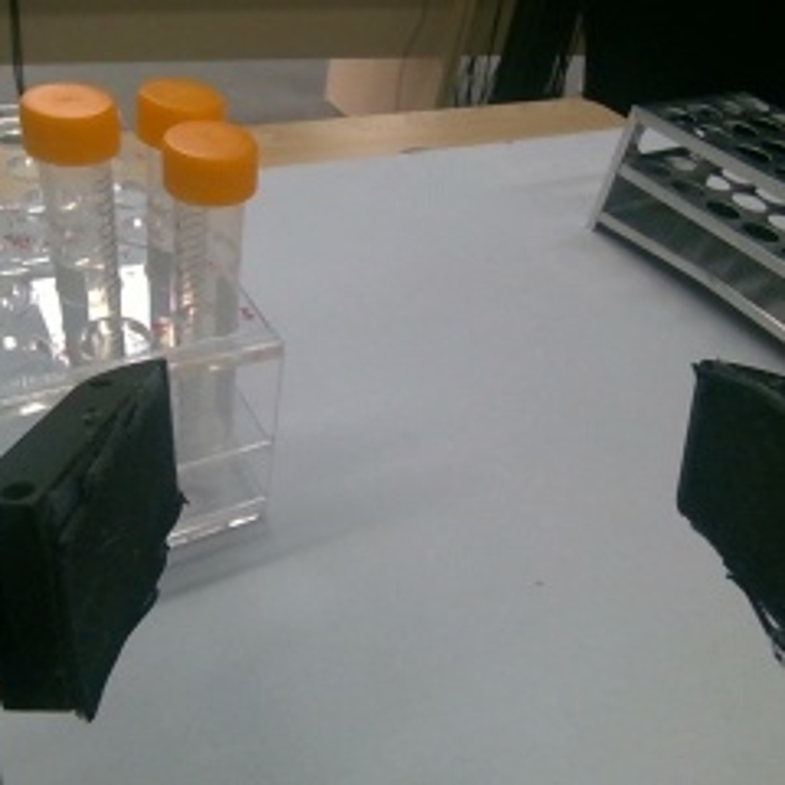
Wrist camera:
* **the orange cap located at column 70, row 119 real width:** 2 cm
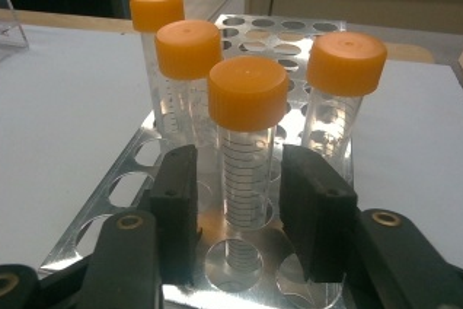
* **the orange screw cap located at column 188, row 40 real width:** 2 cm
